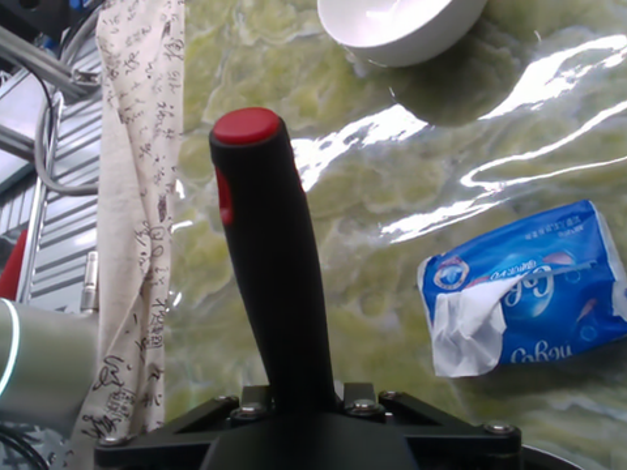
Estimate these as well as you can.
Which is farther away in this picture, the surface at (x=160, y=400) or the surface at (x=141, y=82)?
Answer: The surface at (x=141, y=82).
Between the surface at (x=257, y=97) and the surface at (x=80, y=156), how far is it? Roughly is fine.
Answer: Around 38 cm.
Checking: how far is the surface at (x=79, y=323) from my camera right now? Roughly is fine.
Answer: Around 68 cm.
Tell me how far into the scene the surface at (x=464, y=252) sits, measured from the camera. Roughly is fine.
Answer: Around 48 cm.
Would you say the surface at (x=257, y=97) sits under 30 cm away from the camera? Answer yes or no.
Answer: No.
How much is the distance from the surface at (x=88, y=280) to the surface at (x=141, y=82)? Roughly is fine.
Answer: Around 33 cm.
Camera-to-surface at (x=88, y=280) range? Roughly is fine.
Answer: Around 75 cm.
